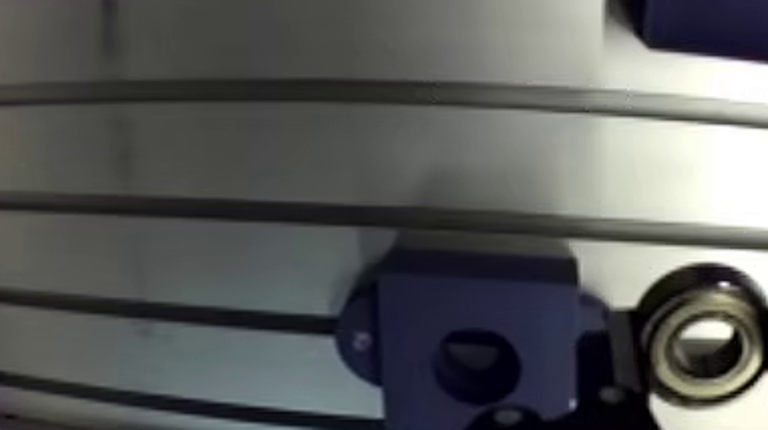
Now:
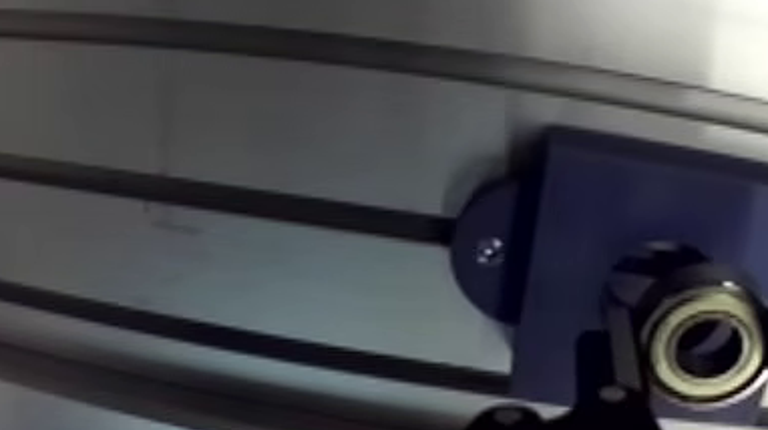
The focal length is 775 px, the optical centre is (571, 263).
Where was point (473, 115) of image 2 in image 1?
[337, 247]
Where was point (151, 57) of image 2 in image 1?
[119, 221]
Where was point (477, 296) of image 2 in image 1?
[357, 369]
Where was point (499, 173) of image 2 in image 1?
[361, 285]
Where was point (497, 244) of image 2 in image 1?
[363, 335]
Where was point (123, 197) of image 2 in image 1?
[116, 316]
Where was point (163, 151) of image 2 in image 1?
[138, 284]
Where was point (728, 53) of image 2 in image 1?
[508, 183]
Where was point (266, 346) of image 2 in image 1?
[229, 411]
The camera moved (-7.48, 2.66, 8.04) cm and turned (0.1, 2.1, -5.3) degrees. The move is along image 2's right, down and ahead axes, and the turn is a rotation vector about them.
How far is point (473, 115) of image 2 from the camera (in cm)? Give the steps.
Match in image 1: (337, 247)
Lens distortion: too large to triangulate
Depth by eye ≈ 21.3 cm
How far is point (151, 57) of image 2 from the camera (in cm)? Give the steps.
Match in image 1: (119, 221)
Lens distortion: too large to triangulate
Depth by eye ≈ 20.2 cm
